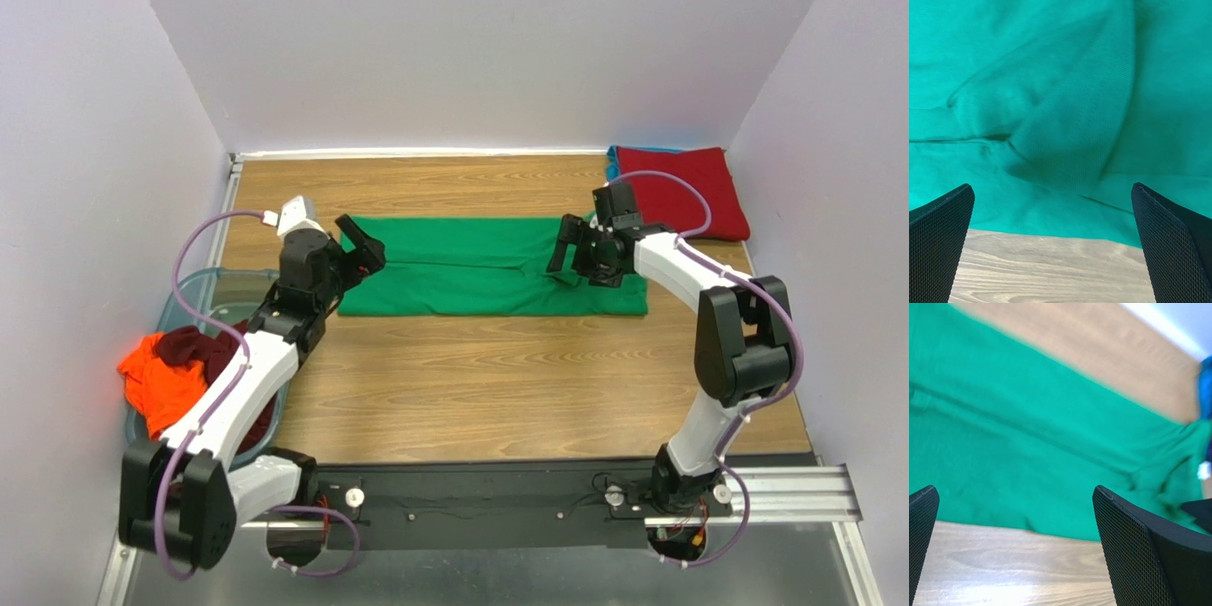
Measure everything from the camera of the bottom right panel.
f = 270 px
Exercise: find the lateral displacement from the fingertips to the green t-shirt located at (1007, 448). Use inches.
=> left 0.6 in
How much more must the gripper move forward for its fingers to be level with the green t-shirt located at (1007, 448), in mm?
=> 141 mm
